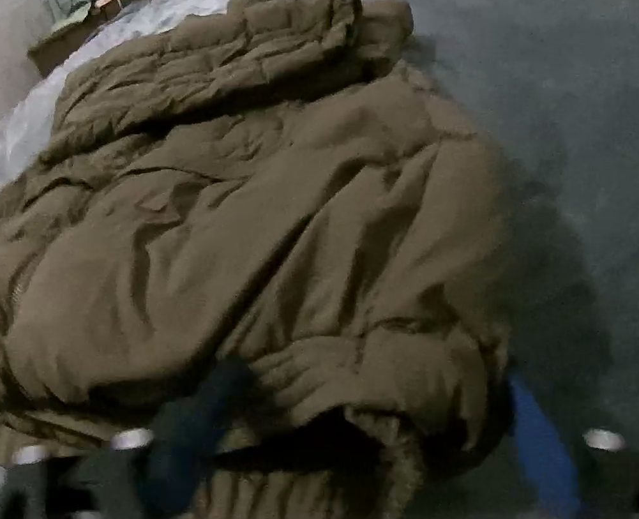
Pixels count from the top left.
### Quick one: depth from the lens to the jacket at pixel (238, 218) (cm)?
19.0

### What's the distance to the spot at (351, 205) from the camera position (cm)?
16.9

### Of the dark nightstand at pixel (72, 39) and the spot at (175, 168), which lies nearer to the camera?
spot at (175, 168)

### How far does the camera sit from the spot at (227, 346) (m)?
0.150

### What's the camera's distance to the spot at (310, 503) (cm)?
13.1

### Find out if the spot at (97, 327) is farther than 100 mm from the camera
Yes

